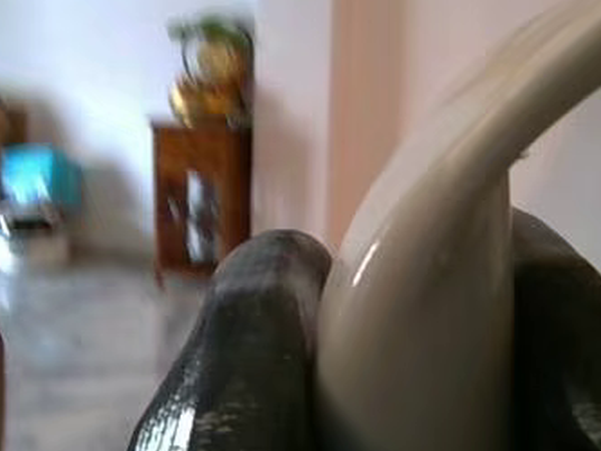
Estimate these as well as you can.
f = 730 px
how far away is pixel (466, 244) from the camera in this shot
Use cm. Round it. It's 6 cm away.
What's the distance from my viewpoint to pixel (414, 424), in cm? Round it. 6 cm, roughly.
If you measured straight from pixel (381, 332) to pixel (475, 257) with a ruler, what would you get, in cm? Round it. Somewhere around 1 cm.
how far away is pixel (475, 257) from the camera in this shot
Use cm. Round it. 6 cm or so.
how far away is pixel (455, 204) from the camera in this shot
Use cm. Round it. I'd estimate 6 cm.
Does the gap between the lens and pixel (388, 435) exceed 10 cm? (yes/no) No
